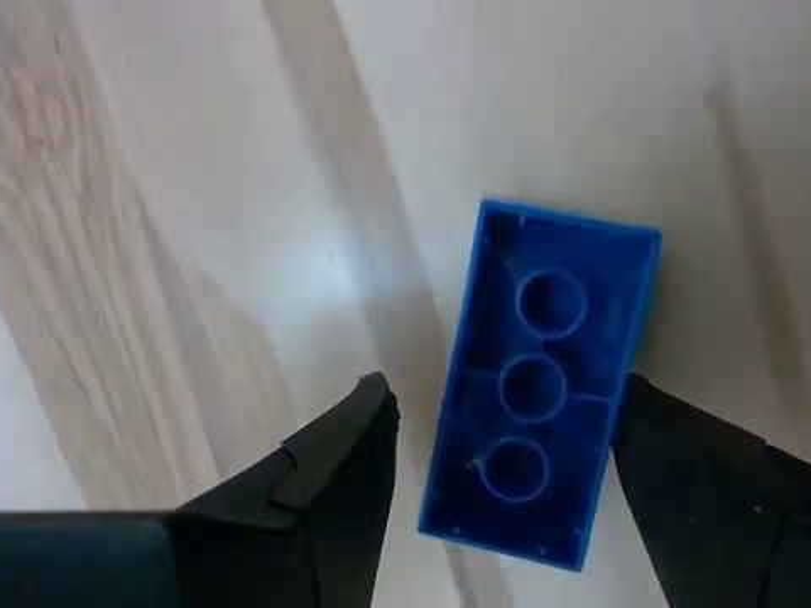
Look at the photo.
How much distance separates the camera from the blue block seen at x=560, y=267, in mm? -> 95 millimeters
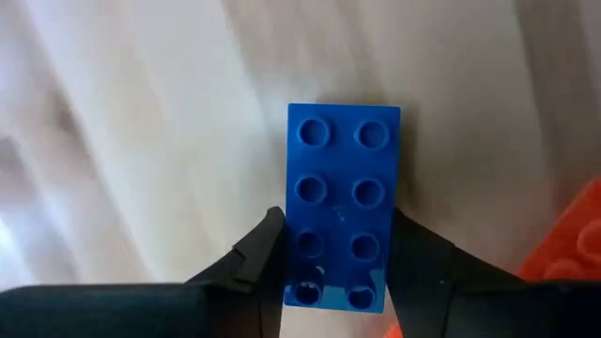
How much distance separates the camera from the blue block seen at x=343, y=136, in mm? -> 80 millimeters
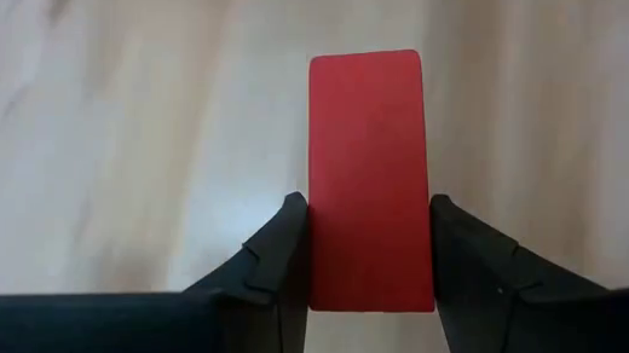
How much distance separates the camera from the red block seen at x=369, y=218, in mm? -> 94 millimeters
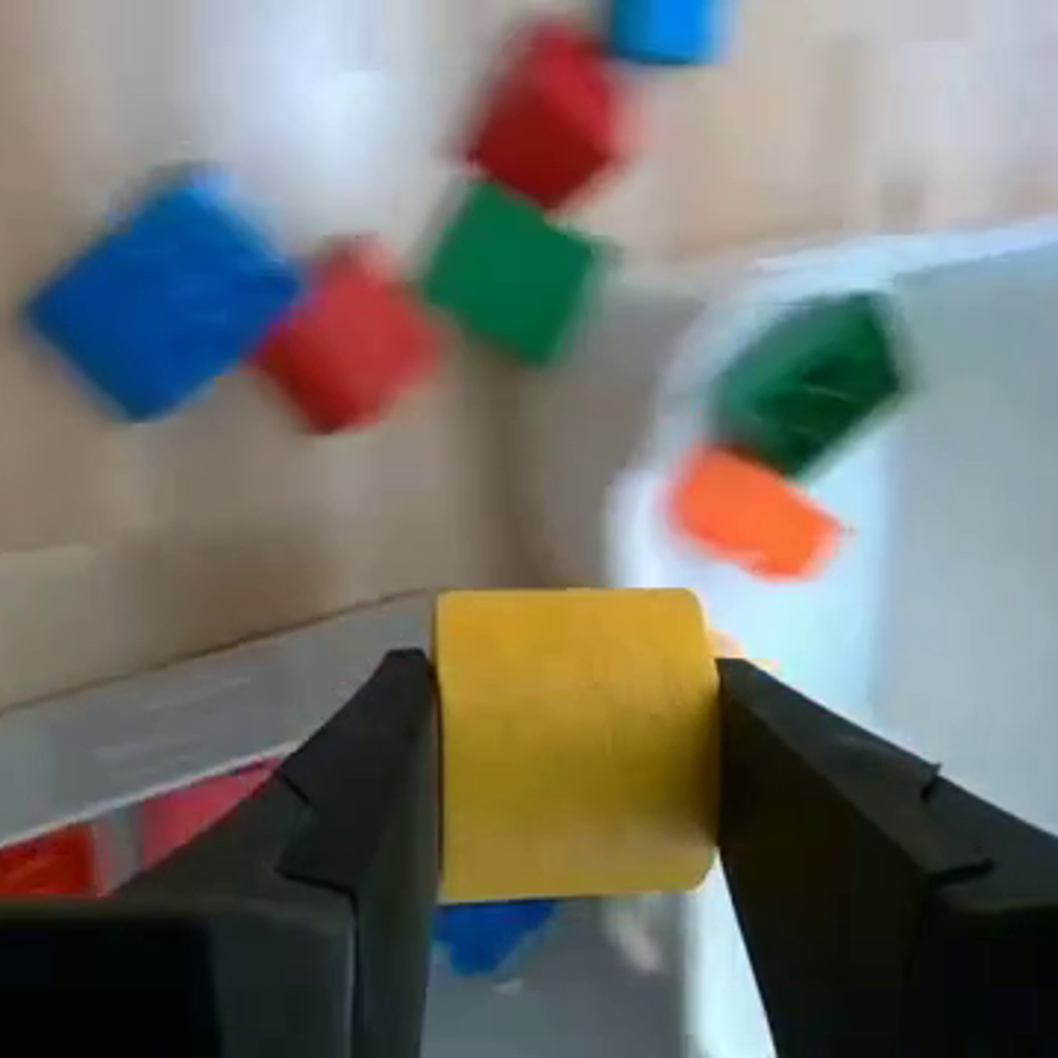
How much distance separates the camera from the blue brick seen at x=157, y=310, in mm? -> 189 millimeters
